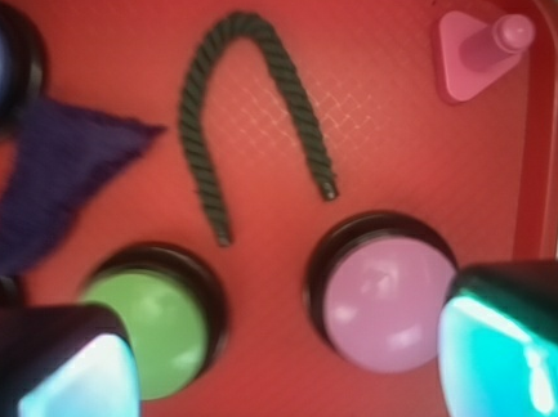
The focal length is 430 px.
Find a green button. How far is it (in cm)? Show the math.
Pixel: (161, 313)
Endpoints: (123, 271), (190, 381)
Span in pixels = √((190 - 123)² + (381 - 271)²) = 129 px
Actual span ≈ 6.8 cm
Distance = focal length · actual span / span in pixels = 430 · 6.8 / 129 = 22.7 cm
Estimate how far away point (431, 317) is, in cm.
21.2
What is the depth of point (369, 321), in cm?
21.2
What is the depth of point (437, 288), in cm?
21.1
